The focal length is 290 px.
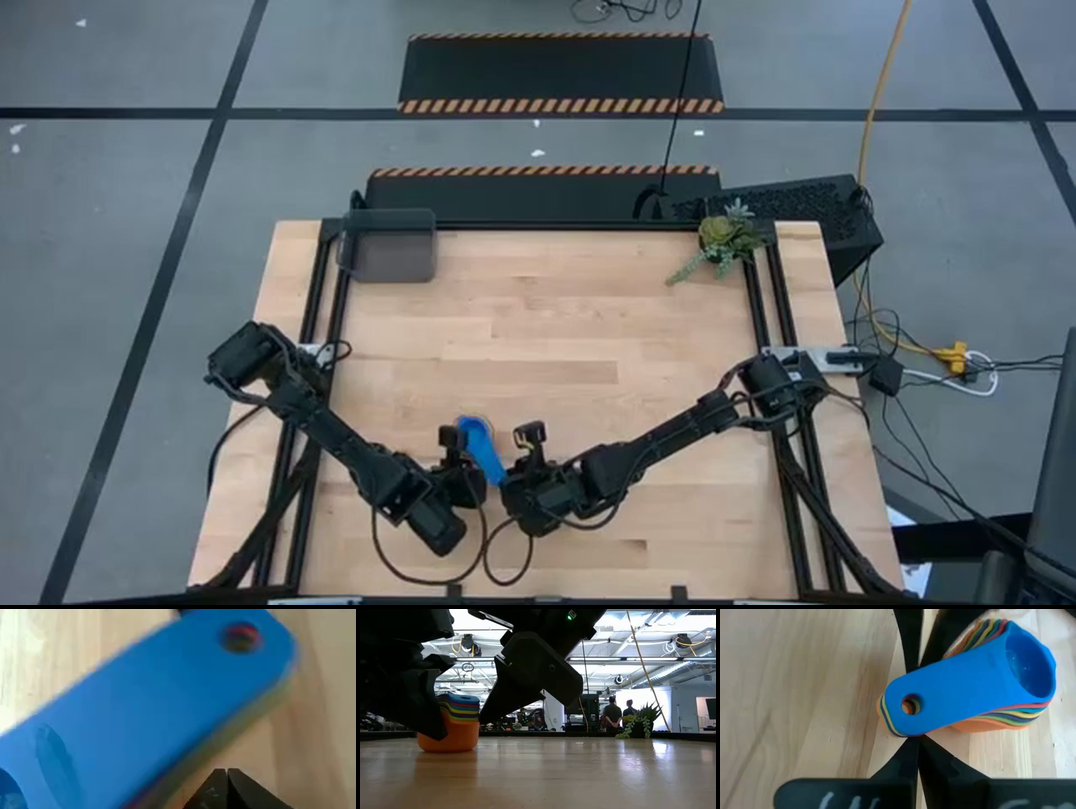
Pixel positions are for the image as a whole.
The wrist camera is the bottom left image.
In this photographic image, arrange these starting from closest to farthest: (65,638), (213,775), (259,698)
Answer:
(259,698) → (213,775) → (65,638)

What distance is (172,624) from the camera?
0.084 m

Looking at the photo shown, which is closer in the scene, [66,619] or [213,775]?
[213,775]

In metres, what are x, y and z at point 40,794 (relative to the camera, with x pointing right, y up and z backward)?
(-0.036, -0.022, -0.077)

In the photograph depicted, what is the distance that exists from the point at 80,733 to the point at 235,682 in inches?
1.70

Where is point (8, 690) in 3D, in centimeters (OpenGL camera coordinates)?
(-11.3, 1.2, -20.5)

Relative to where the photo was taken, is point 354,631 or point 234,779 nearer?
point 234,779

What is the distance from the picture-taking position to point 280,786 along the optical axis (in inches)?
4.46

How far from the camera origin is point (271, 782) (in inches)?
4.54

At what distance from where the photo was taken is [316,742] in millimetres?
112

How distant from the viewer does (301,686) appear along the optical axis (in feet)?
0.396

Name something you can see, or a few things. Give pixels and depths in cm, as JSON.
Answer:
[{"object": "stacked handles", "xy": [156, 715], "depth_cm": 7.6}]

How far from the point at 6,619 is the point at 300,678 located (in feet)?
0.693

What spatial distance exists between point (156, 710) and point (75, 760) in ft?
0.082

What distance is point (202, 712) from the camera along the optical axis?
0.074 meters

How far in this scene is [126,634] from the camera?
0.172m

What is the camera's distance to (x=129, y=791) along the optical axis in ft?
0.237
